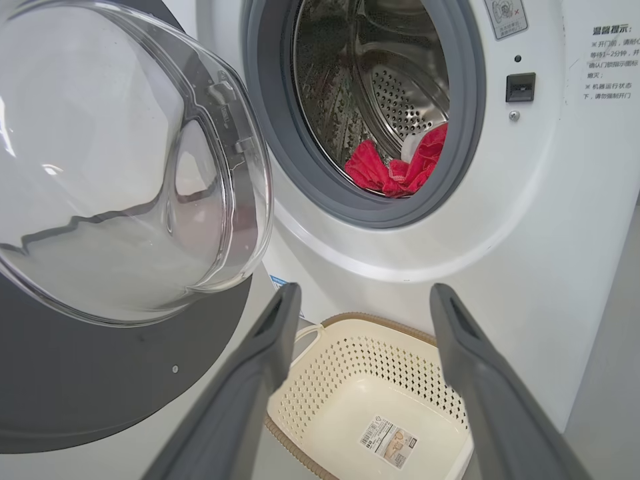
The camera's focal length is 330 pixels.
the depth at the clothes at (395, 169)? 46 cm
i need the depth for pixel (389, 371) 54 cm
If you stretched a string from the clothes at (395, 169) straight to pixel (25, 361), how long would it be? 41 cm
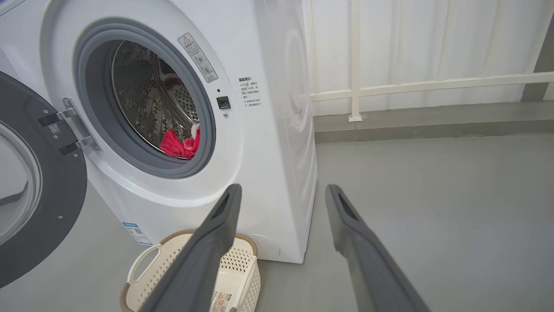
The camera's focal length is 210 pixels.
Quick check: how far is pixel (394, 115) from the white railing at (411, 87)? 15 cm
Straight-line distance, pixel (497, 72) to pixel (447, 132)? 35 cm
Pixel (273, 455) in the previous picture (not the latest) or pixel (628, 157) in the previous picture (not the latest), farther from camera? pixel (273, 455) in the previous picture (not the latest)
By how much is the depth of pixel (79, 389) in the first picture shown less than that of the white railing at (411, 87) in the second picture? 75 cm
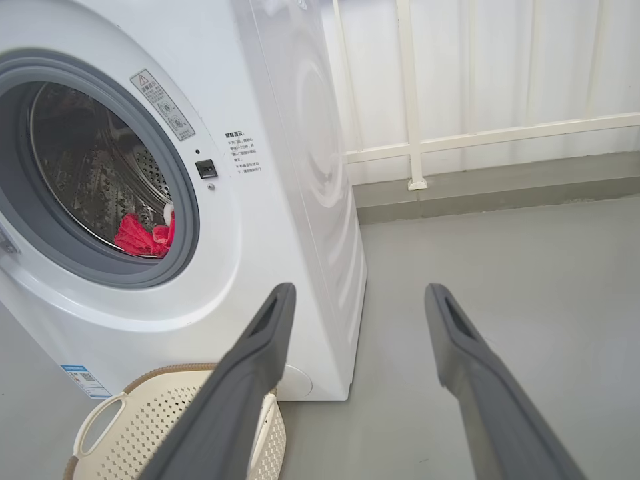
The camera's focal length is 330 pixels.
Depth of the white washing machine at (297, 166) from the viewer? 42 cm
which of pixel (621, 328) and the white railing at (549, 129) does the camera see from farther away the white railing at (549, 129)
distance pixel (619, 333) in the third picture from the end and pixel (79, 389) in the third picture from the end 72 cm
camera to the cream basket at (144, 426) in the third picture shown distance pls 57 cm
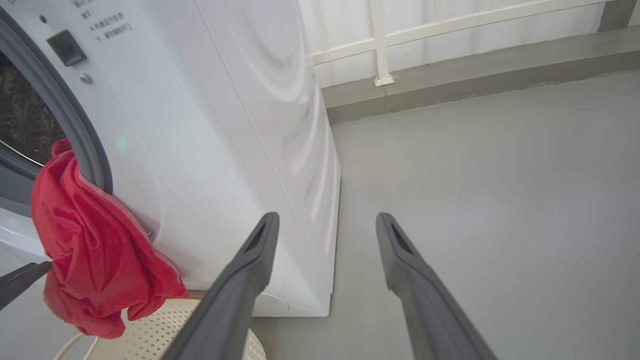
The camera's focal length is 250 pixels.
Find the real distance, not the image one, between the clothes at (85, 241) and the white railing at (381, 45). 91 cm
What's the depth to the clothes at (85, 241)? 25 cm
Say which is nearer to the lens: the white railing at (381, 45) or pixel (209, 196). pixel (209, 196)
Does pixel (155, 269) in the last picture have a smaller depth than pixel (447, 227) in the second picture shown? yes
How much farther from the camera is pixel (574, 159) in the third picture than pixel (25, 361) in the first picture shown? 85 cm
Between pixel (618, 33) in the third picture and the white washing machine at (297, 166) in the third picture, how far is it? 111 cm
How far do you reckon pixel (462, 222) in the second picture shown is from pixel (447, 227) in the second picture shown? 5 cm
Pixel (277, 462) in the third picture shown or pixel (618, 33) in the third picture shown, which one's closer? pixel (277, 462) in the third picture shown
